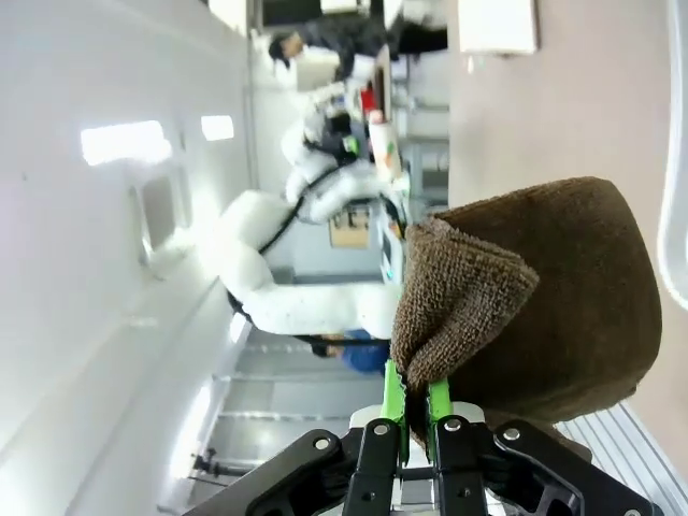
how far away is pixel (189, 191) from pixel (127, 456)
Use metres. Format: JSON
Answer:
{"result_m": 2.40}
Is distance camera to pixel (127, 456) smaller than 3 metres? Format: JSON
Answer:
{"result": true}
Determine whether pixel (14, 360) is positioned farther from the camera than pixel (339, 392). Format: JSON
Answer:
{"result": false}
